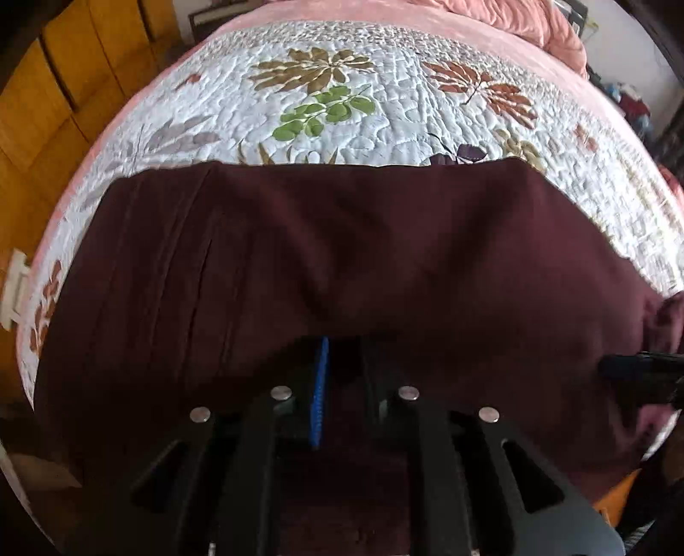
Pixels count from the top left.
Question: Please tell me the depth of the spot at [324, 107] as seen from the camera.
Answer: 172 mm

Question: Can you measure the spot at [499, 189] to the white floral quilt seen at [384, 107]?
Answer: 115 mm

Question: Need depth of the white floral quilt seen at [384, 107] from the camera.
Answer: 175 mm

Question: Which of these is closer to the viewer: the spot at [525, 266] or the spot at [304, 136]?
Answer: the spot at [525, 266]

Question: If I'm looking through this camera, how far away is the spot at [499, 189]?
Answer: 125 mm

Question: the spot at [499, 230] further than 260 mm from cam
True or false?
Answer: false

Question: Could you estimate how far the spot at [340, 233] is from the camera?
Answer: 122 mm

